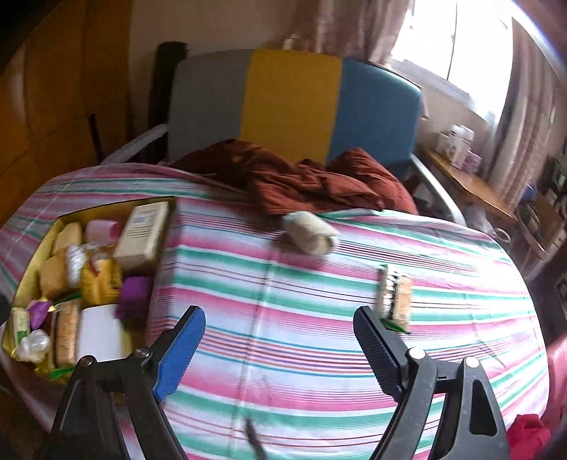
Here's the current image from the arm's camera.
- Where along the depth axis is the spot at (245, 189), counting from the camera?
- 38.4 cm.
- Where along the depth axis is the spot at (368, 167), counting from the camera?
- 55.8 cm.
- Where along the depth axis is the spot at (262, 323), counting from the camera?
- 22.6 cm.
- Where along the depth axis is the spot at (379, 341), counting from the camera?
- 7.9 cm.
- Where along the depth axis is the spot at (320, 340), counting from the camera?
- 22.1 cm.
